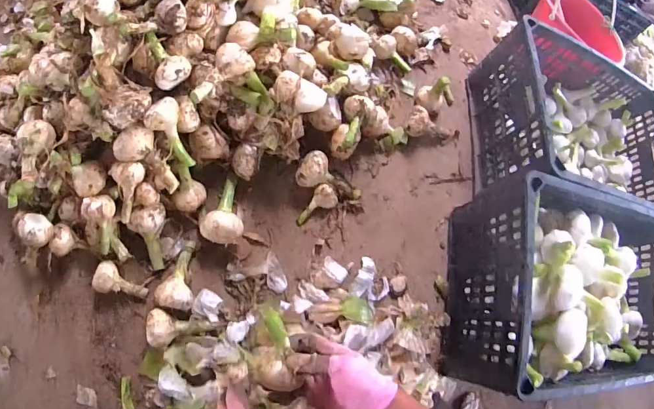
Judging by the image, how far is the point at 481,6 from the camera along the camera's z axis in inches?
35.01

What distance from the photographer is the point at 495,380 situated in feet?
1.588

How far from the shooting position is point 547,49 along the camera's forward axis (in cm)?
65.2

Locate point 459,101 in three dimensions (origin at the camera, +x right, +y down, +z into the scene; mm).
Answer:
(276, -211, 778)

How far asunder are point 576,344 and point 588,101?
0.548 meters

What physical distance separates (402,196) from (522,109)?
0.263 metres

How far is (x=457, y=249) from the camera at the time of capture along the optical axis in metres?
0.659

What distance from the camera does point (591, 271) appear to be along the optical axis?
51.1 cm

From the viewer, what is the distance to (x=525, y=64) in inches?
22.95

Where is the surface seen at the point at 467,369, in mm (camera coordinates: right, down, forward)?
(231, 251, 571)

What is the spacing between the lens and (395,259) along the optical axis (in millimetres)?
665

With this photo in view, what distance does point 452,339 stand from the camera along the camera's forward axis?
628 millimetres

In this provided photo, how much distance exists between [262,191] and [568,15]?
75.9cm

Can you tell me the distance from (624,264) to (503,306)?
0.851 feet

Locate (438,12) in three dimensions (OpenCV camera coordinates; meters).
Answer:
(0.277, -0.450, 0.848)

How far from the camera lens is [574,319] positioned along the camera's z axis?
457 mm
